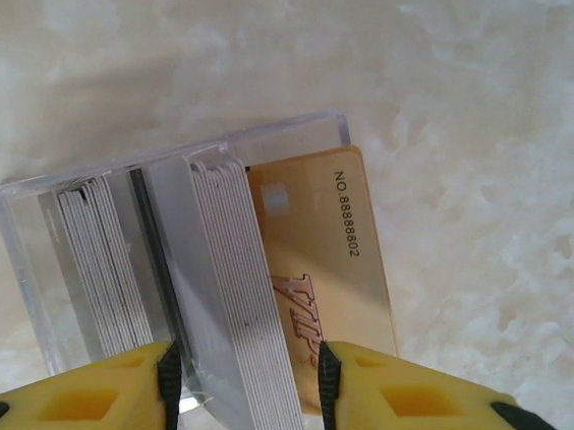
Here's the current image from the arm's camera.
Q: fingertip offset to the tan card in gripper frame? Right: 1.8 centimetres; up: 2.5 centimetres; forward: 3.7 centimetres
